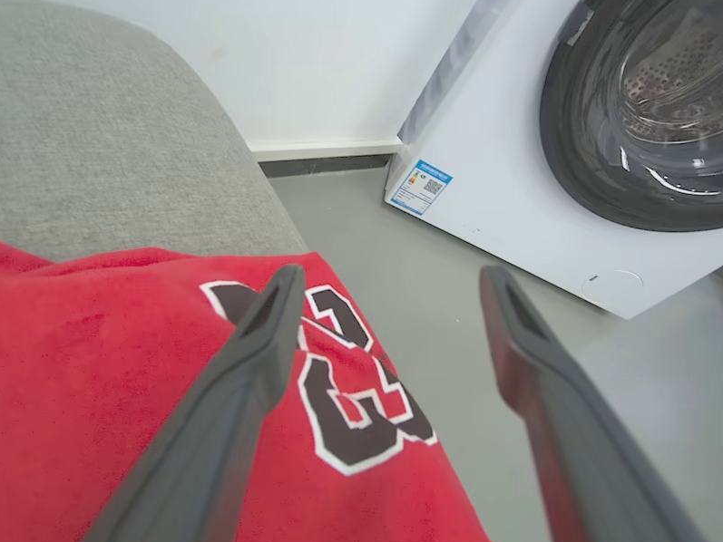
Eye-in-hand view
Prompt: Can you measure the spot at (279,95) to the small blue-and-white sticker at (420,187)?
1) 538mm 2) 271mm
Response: 2

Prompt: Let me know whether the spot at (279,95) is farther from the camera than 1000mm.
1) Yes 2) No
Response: 2

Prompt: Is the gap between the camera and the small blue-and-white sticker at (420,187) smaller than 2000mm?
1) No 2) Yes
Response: 2

